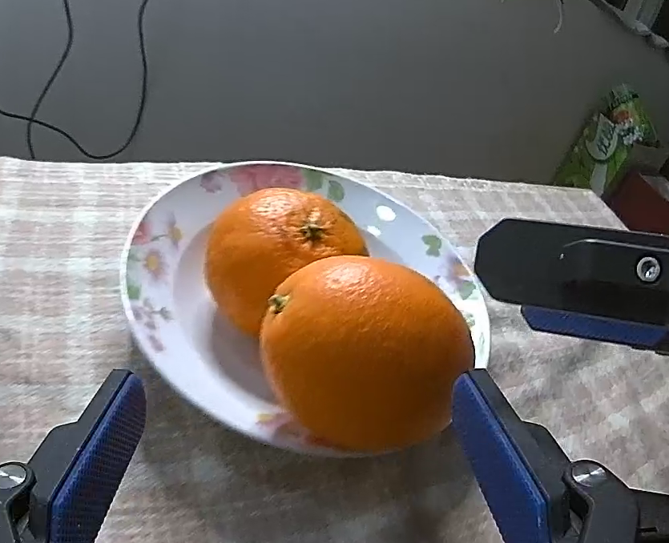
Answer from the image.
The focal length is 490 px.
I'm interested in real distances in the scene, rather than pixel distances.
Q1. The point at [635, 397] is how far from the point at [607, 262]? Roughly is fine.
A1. roughly 10 in

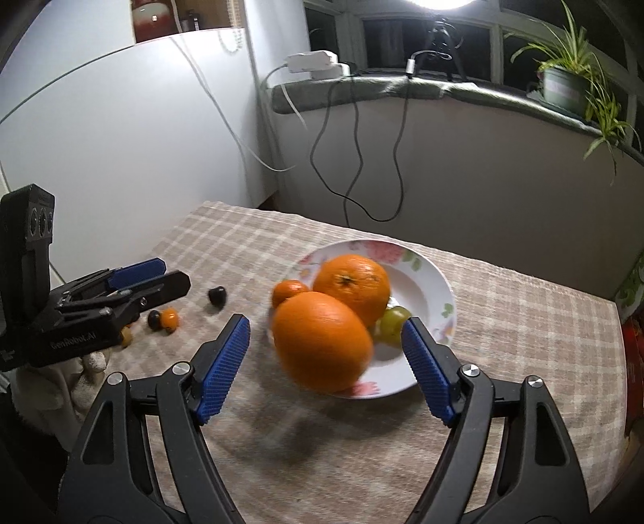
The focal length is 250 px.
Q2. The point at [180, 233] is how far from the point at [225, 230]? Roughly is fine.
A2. roughly 4 in

